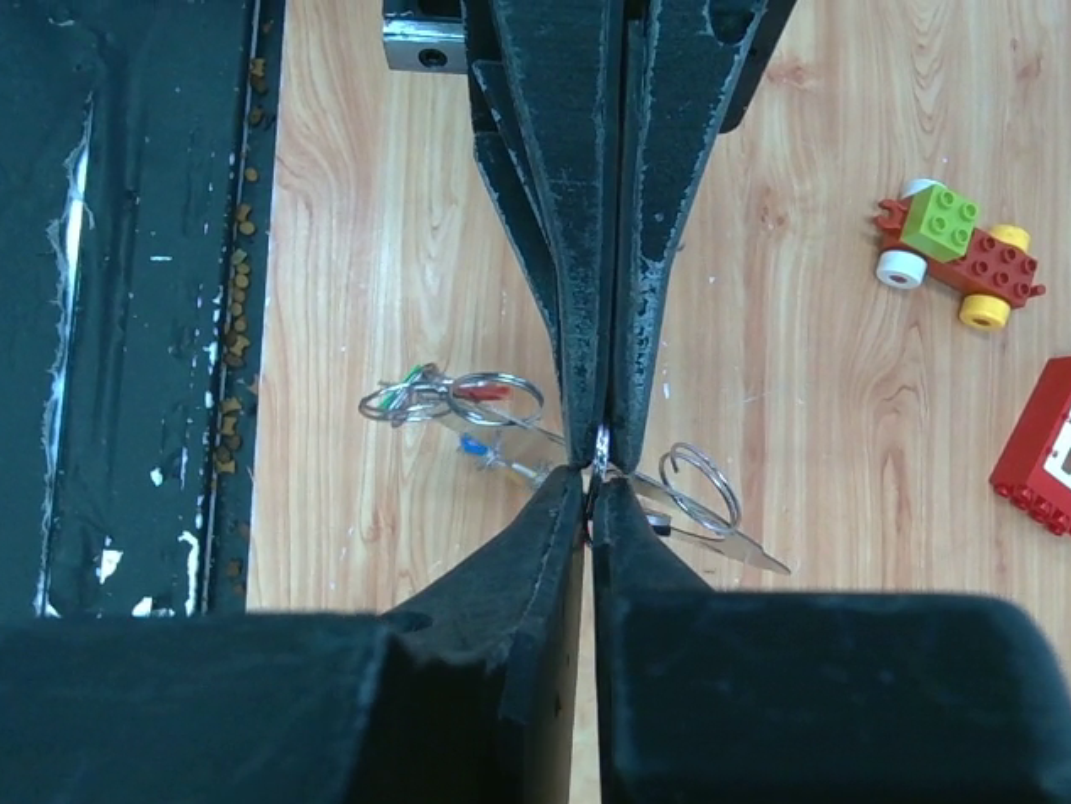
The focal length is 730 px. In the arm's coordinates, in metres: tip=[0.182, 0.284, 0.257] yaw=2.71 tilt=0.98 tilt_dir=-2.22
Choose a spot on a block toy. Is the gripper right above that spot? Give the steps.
Block toy: at (1066, 456)
Going straight down, the gripper lands at: (475, 468)
Gap right in the picture ≈ 0.349 m
Gap up in the picture ≈ 0.002 m
Picture right, in the arm's axes = (cos(yaw), sin(yaw)) = (cos(2.71), sin(2.71)) = (-0.908, 0.418)
Picture up, in the arm's axes = (-sin(yaw), cos(yaw)) = (-0.418, -0.908)
Move = gap right * picture right + gap up * picture up = 0.349 * (-0.908, 0.418) + 0.002 * (-0.418, -0.908) = (-0.318, 0.144) m
Target = tip + move = (0.182, 0.284) + (-0.318, 0.144) = (-0.136, 0.428) m
Length of the move = sqrt((-0.318)^2 + 0.144^2) = 0.349 m
Lined up (within 0.02 m)? 0.349 >= 0.02, so no
